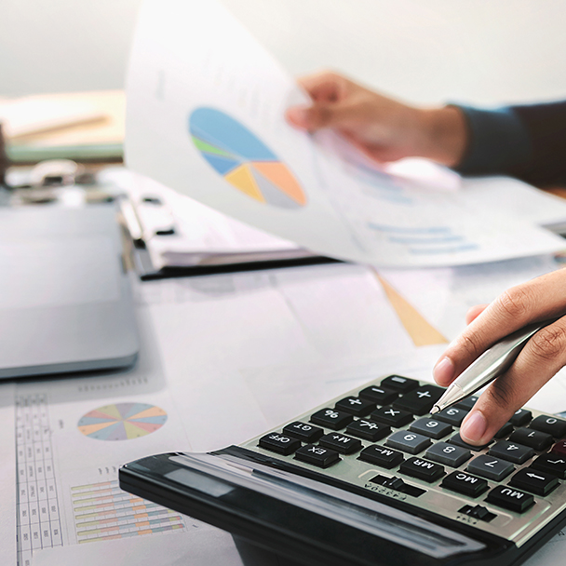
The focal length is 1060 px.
The width of the silver pen at (x=488, y=366) is 11mm.
